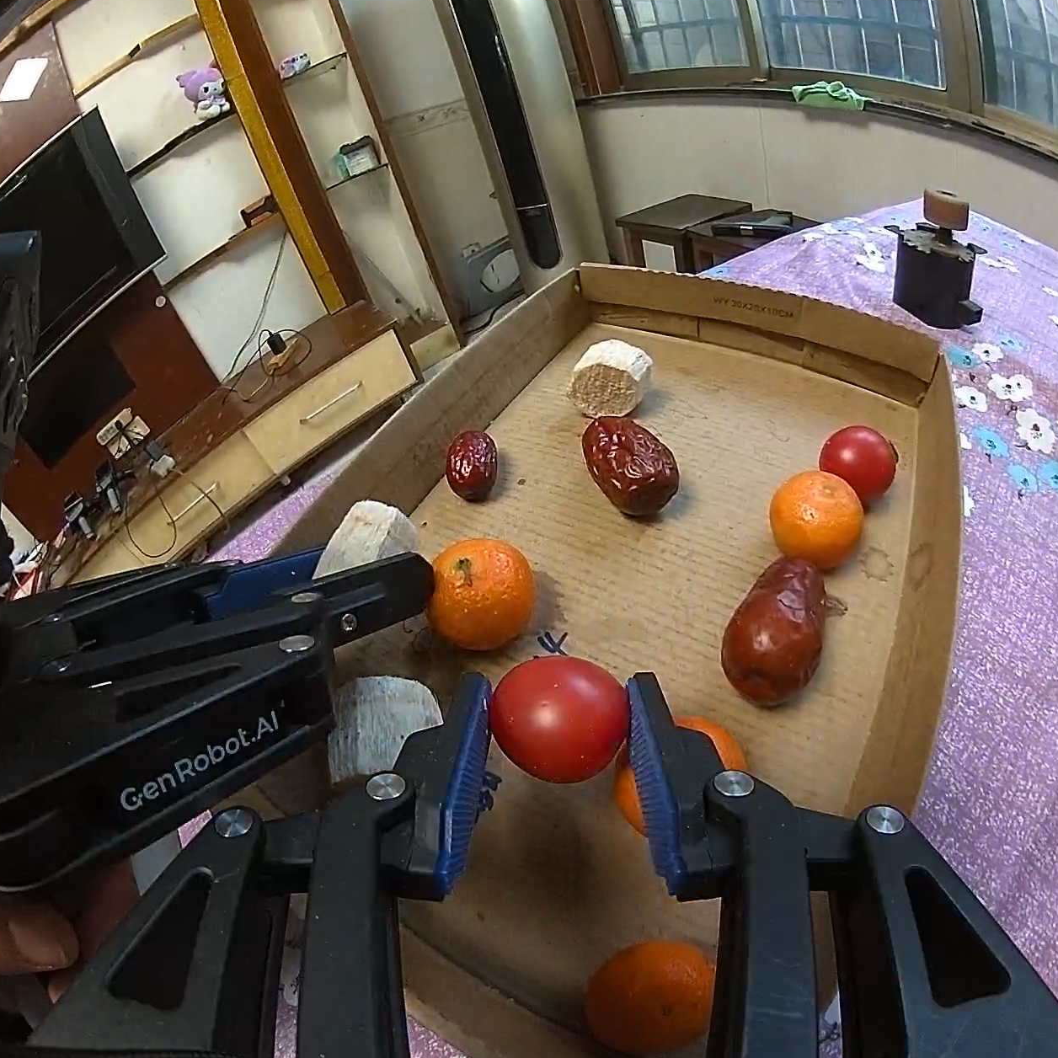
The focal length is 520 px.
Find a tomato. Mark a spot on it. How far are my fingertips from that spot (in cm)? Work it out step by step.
Where the fingertips would meet: at (558, 697), depth ≈ 12.9 cm
Tomato: at (557, 716), depth ≈ 10.5 cm
Ahead = object depth - fingertip depth = 10.5 - 12.9 = -2.4 cm
Right of the fingertips ≈ 0.0 cm
Down from the fingertips ≈ -0.3 cm
Total distance = √(ahead² + right² + down²) = √((-2.4)² + 0.0² + (-0.3)²) = 2.4 cm
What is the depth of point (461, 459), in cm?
20.2
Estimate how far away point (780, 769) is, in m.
0.129
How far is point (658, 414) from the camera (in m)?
0.225
